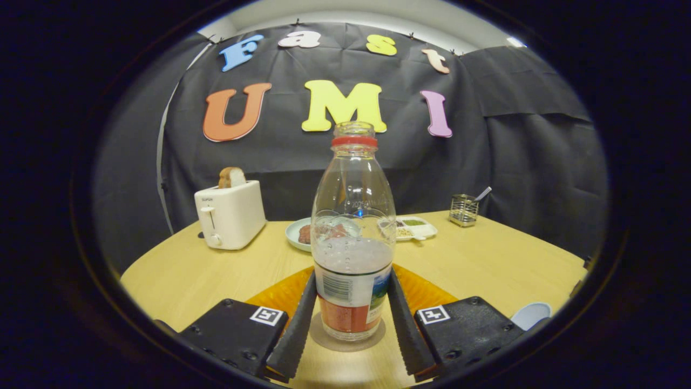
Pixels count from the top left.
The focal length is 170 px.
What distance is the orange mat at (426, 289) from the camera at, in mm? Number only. 93
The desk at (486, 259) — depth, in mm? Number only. 265
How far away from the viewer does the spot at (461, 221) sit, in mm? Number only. 490
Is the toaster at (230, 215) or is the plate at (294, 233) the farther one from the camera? plate
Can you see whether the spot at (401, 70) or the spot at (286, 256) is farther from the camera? spot at (401, 70)
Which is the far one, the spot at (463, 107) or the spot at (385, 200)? spot at (463, 107)
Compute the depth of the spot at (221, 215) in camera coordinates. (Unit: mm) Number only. 319
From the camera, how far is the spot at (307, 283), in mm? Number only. 110
